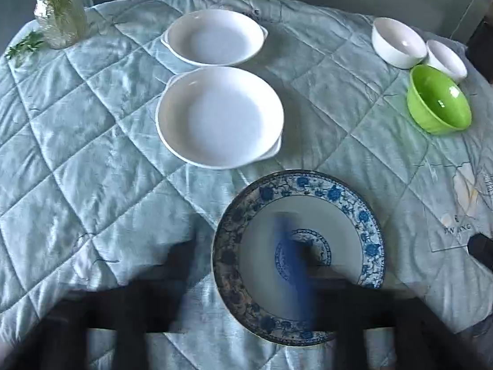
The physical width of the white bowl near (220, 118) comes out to 150 mm.
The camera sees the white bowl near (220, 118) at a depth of 331 mm.
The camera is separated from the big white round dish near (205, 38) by 408 mm.
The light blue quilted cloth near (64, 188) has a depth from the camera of 267 mm.
